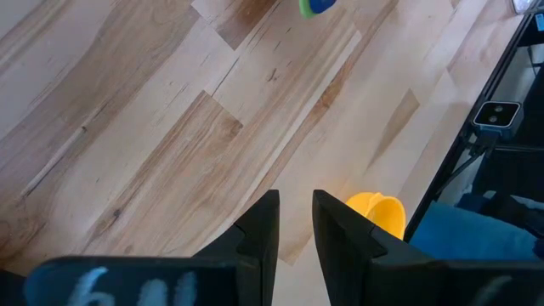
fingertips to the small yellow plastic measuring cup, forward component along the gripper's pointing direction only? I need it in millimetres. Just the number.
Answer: 159
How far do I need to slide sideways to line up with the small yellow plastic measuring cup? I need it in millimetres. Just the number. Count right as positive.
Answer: +101
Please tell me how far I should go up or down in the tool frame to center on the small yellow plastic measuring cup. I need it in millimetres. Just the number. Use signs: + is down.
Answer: +97
